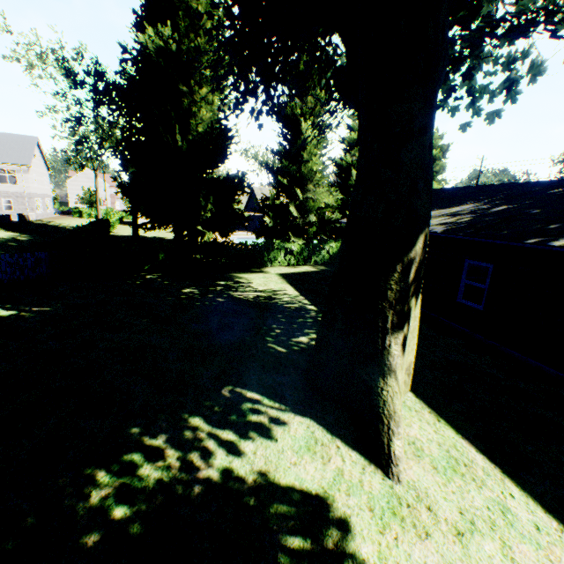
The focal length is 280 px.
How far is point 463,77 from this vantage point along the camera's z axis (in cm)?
973

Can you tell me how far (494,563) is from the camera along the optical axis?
3.46 meters

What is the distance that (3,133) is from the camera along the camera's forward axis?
38.8 m

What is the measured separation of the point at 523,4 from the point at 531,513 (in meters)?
12.9

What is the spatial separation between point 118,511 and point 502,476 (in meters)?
5.91

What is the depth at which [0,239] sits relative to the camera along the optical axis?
2236cm

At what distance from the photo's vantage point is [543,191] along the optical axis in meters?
10.8

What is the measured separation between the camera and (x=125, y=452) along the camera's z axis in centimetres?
471

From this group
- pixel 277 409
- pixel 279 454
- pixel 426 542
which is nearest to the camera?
pixel 426 542

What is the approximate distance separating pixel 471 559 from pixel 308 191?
2161 centimetres

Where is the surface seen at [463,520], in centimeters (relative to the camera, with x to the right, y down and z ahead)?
(254, 333, 394)

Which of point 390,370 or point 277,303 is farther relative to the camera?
point 277,303

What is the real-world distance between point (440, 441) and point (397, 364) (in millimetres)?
1721

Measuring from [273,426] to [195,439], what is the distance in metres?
1.45

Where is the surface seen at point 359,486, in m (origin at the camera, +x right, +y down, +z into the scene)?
(1.19, 3.15, 4.35)

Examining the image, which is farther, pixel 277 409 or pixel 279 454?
pixel 277 409

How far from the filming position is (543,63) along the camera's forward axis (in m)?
9.61

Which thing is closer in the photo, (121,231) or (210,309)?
(210,309)

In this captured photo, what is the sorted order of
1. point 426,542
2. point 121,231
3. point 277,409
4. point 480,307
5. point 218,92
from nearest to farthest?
point 426,542, point 277,409, point 480,307, point 218,92, point 121,231

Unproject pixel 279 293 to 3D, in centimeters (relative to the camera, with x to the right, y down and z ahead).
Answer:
(-11, 59, 1407)

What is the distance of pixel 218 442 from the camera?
5008 mm

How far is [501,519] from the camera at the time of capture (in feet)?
13.0

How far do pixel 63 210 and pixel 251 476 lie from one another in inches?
3534
